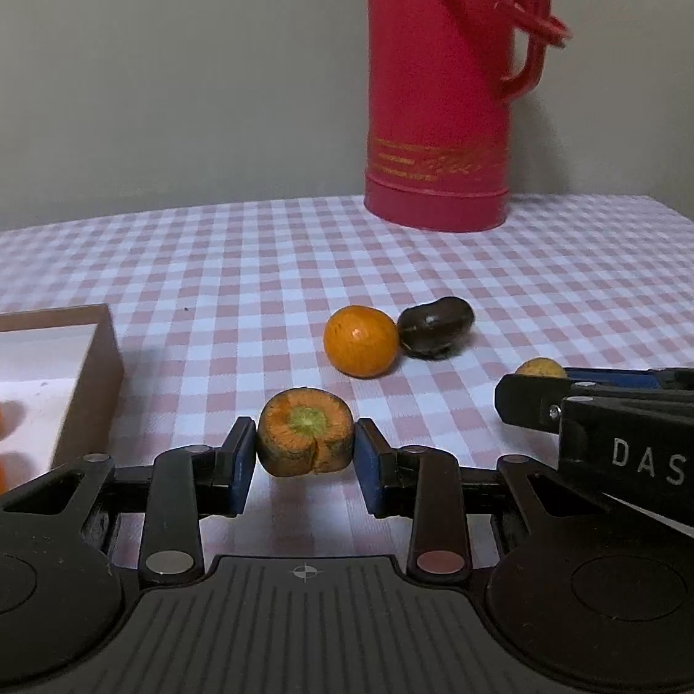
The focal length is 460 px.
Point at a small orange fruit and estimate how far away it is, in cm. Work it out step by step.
Position in the image: (362, 335)
Endpoints: (323, 335), (399, 348)
Apparent span = √((399 - 323)² + (348 - 335)²) = 77 px
Real span ≈ 3.8 cm
Distance from the camera = focal length × real span / apparent span = 460 × 3.8 / 77 = 22.7 cm
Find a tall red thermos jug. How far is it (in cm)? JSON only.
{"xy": [447, 7], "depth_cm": 30.2}
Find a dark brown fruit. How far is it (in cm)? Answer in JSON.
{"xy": [434, 330], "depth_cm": 22.9}
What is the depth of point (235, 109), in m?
0.471
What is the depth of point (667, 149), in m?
0.517
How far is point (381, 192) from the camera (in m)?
0.428
